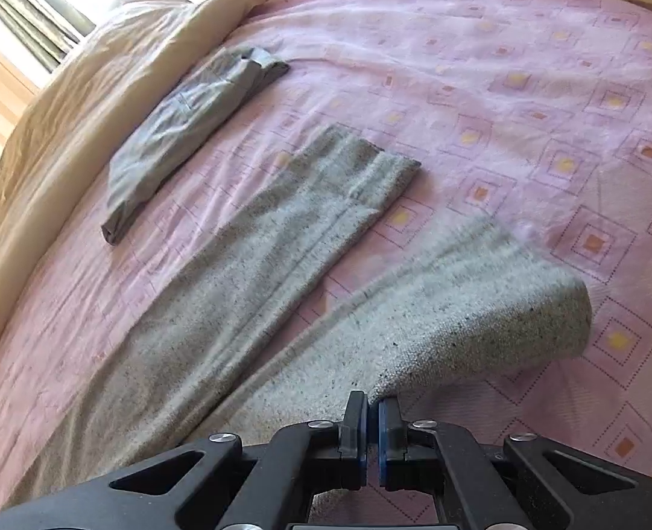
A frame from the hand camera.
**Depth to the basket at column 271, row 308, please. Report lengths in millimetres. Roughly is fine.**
Basket not visible.

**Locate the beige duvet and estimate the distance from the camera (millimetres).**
column 16, row 187, 1055 millimetres

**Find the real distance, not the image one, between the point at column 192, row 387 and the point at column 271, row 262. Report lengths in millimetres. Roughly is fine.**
~113 millimetres.

